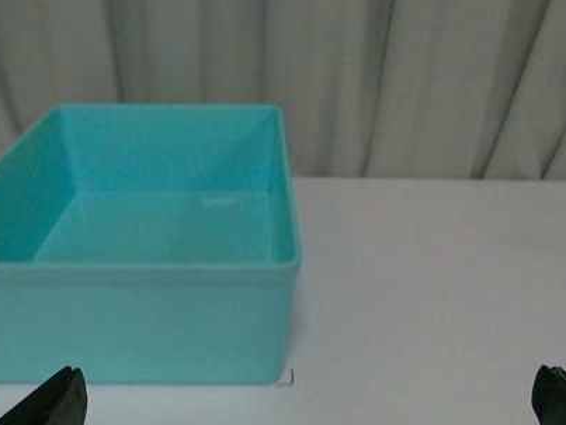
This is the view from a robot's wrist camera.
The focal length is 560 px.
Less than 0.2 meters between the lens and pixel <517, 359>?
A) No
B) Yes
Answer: A
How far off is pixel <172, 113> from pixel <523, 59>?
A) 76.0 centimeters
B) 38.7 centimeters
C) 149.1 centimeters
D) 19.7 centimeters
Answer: B
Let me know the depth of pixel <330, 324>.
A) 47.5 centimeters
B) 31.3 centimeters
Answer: A
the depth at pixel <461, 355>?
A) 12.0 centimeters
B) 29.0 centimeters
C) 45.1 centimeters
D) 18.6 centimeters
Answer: C
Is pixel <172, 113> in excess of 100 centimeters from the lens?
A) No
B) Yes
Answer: A
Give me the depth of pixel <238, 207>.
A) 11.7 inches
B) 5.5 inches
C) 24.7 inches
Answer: C
